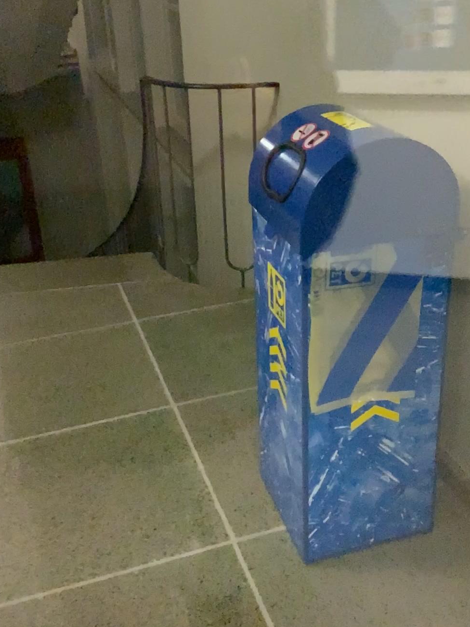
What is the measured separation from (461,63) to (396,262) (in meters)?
0.56

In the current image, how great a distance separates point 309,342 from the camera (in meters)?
1.71

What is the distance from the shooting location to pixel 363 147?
62.7 inches

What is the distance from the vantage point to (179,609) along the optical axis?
5.93ft

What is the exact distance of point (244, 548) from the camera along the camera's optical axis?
6.20 ft

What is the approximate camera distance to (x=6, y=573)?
1962mm

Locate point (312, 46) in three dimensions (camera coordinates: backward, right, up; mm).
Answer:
(-834, 86, 297)

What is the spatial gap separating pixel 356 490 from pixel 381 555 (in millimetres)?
211

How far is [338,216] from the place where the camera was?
1104mm

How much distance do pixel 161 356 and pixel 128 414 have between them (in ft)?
0.45

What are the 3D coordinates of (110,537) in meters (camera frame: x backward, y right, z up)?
(-1.68, -0.26, -0.47)

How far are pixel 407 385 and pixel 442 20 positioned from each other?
2.99 ft

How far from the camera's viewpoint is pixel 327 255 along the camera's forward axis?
5.39 feet

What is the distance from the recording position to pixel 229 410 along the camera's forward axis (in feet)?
3.21

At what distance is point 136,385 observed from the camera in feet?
3.23

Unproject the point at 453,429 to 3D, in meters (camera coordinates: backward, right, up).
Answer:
(-2.15, 0.61, -0.32)
